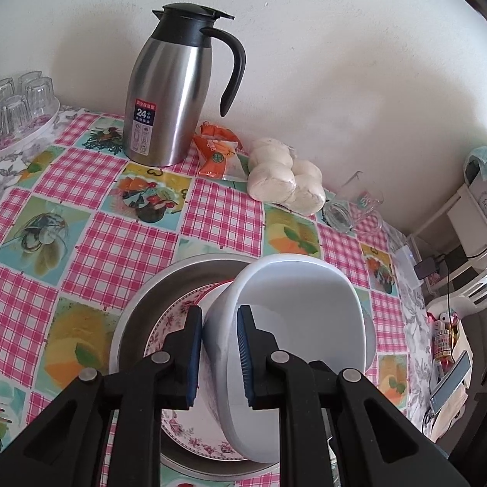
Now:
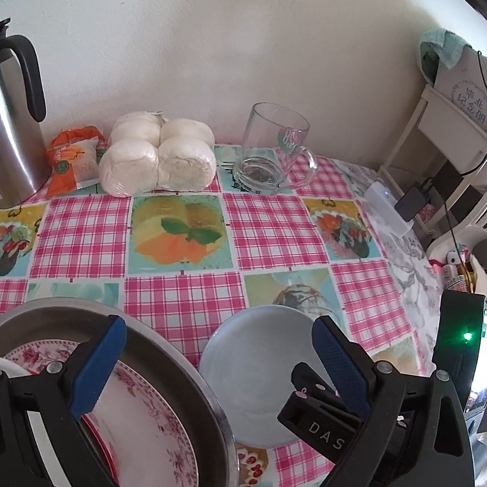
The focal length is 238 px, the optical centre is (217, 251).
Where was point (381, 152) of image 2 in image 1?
[414, 223]
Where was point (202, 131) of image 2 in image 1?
[319, 176]
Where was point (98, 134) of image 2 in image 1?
[237, 141]
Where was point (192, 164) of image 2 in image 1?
[314, 199]
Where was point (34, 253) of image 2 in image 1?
[183, 215]
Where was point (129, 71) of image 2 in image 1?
[274, 102]
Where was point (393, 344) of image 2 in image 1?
[395, 353]
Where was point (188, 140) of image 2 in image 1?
[315, 181]
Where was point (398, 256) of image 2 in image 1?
[407, 301]
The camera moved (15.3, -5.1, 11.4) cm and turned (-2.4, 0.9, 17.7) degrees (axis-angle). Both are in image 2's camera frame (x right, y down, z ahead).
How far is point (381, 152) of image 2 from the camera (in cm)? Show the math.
Match in image 1: (414, 223)
Lens distortion: too large to triangulate
Depth by eye ≈ 48.2 cm
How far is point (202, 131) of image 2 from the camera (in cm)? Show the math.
Match in image 1: (319, 176)
Lens distortion: too large to triangulate
Depth by eye ≈ 28.8 cm
